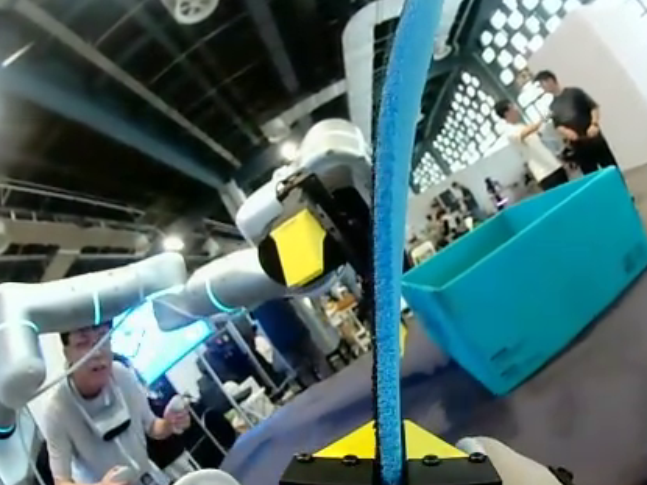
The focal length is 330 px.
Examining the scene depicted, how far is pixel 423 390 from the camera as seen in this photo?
42.3 centimetres

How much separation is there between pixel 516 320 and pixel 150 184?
22.905 ft

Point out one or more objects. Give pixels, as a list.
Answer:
- insole [390,217]

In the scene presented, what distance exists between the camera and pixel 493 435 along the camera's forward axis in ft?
0.756

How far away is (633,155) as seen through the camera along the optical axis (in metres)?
3.487

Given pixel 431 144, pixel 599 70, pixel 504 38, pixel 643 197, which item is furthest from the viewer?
pixel 431 144

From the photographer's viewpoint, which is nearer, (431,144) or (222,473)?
(222,473)

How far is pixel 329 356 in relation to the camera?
315.5cm

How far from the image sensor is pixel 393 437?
7.3cm

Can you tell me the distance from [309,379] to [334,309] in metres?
1.473

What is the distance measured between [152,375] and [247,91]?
515.8cm

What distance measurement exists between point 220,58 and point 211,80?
45.2 centimetres

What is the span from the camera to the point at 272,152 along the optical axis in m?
7.084

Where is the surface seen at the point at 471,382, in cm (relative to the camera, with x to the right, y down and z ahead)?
(18.2, 17.3, 35.2)

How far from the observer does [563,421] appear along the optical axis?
0.594 feet

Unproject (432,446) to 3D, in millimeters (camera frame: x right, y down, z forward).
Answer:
(30, 60, 79)

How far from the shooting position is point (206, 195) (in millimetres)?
7163

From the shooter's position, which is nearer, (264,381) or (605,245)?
(605,245)
